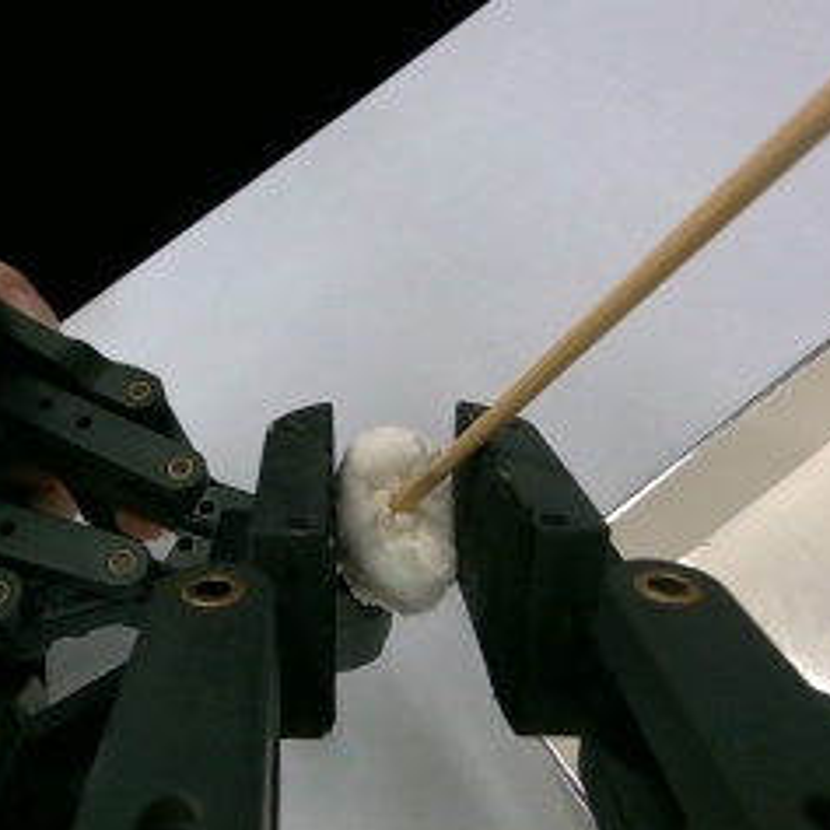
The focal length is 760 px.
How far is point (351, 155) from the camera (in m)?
0.403
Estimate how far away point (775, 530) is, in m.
0.157
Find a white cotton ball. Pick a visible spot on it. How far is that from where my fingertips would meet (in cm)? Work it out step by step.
Where the fingertips would meet: at (391, 464), depth ≈ 11.2 cm
White cotton ball: at (397, 548), depth ≈ 8.6 cm
Forward = object depth - fingertip depth = 8.6 - 11.2 = -2.6 cm
Right of the fingertips ≈ -0.1 cm
Down from the fingertips ≈ 0.8 cm
Total distance = √(forward² + right² + down²) = √((-2.6)² + (-0.1)² + 0.8²) = 2.7 cm
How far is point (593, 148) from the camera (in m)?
0.289
